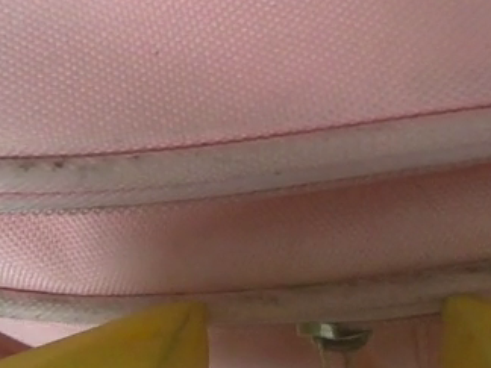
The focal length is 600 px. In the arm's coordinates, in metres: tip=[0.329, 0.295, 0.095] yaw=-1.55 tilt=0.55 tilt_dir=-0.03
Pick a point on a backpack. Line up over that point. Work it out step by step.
Backpack: pixel (284, 34)
Going straight down, the gripper lands at: (322, 330)
Offset right in the image ≈ -0.005 m
Offset up in the image ≈ 0.042 m
Image right, in the arm's axes = (cos(yaw), sin(yaw)) = (cos(-1.55), sin(-1.55)) = (0.021, -1.000)
Image up, in the arm's axes = (-sin(yaw), cos(yaw)) = (1.000, 0.021)
Move = offset right * image right + offset up * image up = -0.005 * (0.021, -1.000) + 0.042 * (1.000, 0.021) = (0.042, 0.006) m
Target = tip + move = (0.329, 0.295) + (0.042, 0.006) = (0.371, 0.301) m
Distance to move = sqrt(0.042^2 + 0.006^2) = 0.042 m
Lined up to begin with (within 0.02 m)? 0.042 >= 0.02, so no
